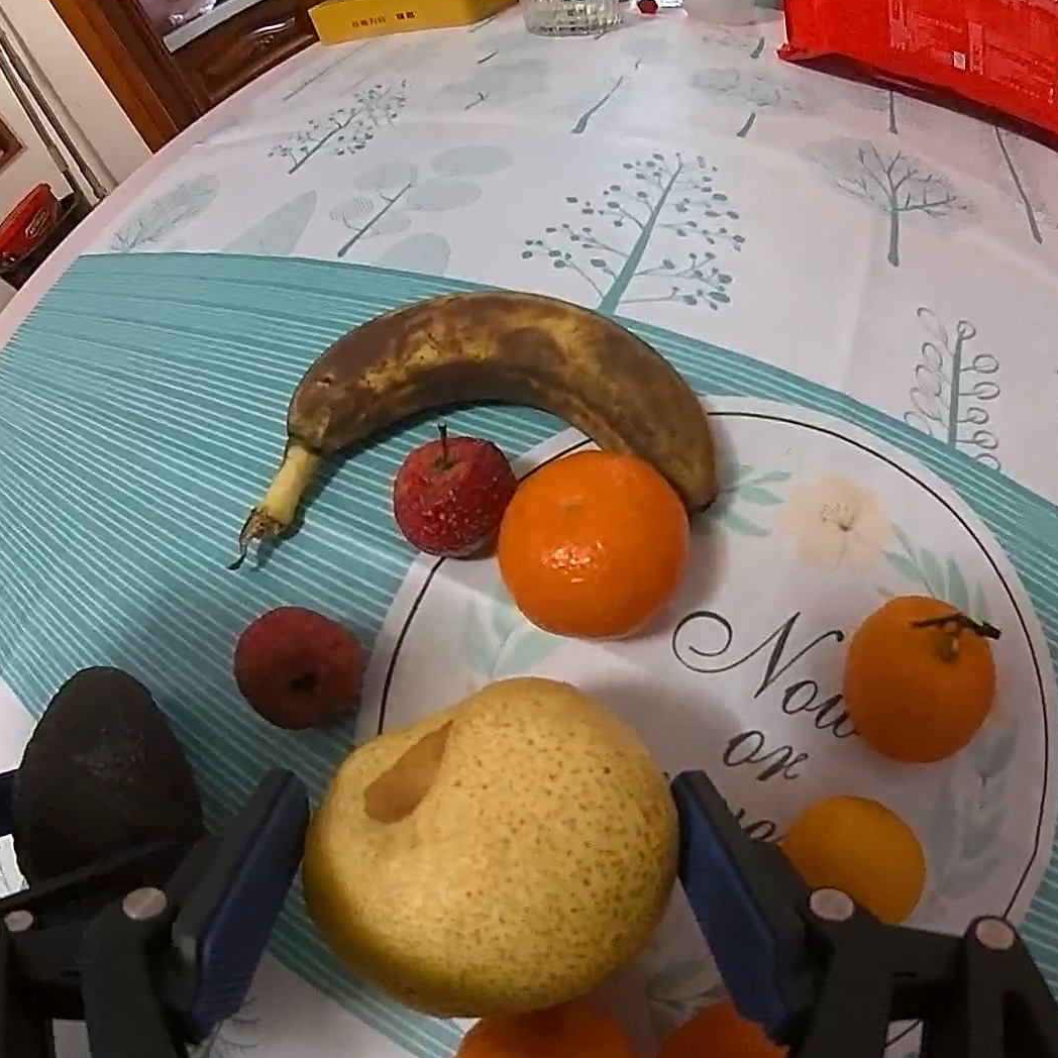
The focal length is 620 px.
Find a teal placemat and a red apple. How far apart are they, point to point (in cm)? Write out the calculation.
Teal placemat: pixel (81, 507), depth ≈ 22.2 cm
Red apple: pixel (457, 484), depth ≈ 15.3 cm
Offset across the image ≈ 16.8 cm
Depth offset = 22.2 - 15.3 = 6.9 cm
Total distance = √(offset across the image² + depth offset²) = √(16.8² + 6.9²) = 18.2 cm
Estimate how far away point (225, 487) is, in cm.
20.3
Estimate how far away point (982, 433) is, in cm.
15.1
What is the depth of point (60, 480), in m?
0.234
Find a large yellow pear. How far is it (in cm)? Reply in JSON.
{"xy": [491, 857], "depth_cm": 8.4}
